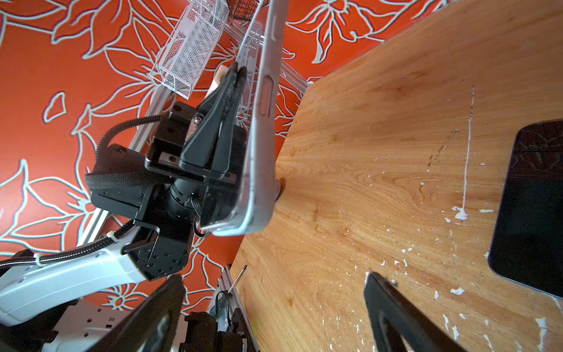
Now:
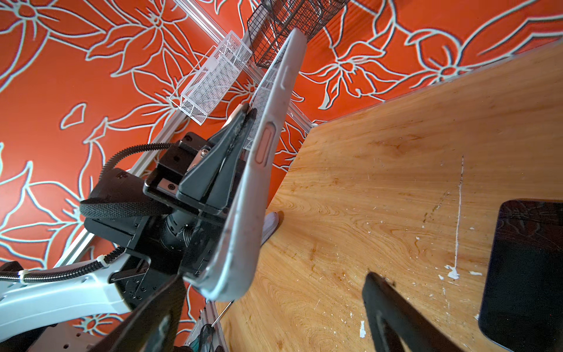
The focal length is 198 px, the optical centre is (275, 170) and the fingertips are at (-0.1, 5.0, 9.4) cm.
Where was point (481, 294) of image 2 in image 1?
[491, 232]
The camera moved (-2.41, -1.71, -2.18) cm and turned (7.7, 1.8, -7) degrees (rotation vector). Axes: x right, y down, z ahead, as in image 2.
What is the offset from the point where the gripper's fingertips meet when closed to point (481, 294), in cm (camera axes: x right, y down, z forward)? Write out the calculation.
Match in image 1: (491, 232)
Lens distortion: small
With the camera's turn undone = (491, 232) rotated by (-7.7, -1.8, 7) degrees = (480, 287)
Parallax in y = 287 - 294 = -7 px, too small to triangulate
Depth ≈ 21.7 cm
Right of the camera ≈ 22.7 cm
Down from the camera ≈ 12.8 cm
From the fingertips = (right, down, depth) - fingertips = (22.7, 12.8, 21.7) - (-0.1, 5.0, 9.4) = (22.8, 7.8, 12.3) cm
Is that point where the fingertips would close? no
